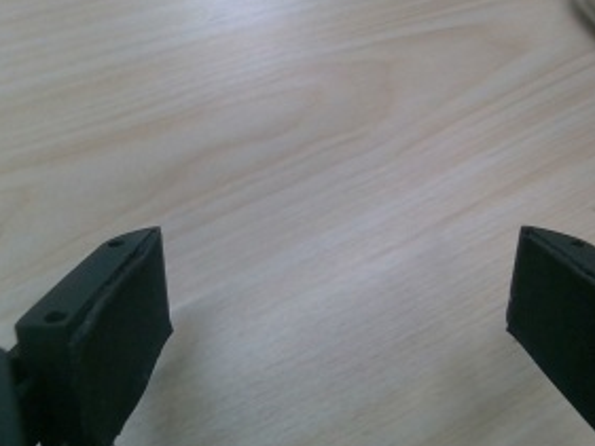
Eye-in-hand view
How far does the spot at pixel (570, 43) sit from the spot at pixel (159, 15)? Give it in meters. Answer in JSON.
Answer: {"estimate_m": 0.158}
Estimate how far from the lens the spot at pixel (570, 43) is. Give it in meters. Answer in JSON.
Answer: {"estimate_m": 0.178}
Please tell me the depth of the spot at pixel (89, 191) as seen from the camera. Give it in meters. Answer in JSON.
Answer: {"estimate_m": 0.132}
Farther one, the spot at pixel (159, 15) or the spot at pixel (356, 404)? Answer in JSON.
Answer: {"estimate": "spot at pixel (159, 15)"}
